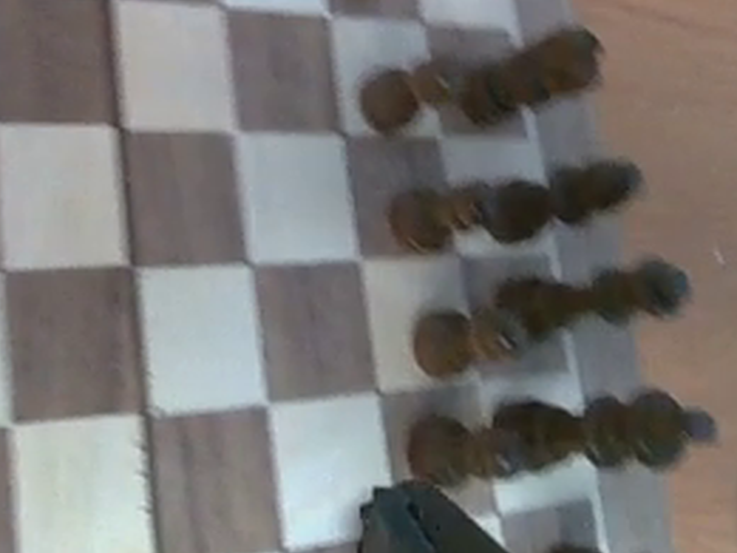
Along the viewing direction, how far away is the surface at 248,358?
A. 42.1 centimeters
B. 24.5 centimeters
B.
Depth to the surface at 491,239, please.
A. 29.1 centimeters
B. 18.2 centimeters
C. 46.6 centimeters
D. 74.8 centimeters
A.
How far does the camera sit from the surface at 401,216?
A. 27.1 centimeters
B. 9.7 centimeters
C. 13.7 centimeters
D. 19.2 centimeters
A.
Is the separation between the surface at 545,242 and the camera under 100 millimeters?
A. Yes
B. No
B.
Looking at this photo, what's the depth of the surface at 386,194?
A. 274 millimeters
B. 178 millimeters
A.
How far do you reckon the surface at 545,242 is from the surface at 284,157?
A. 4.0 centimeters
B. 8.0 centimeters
B.
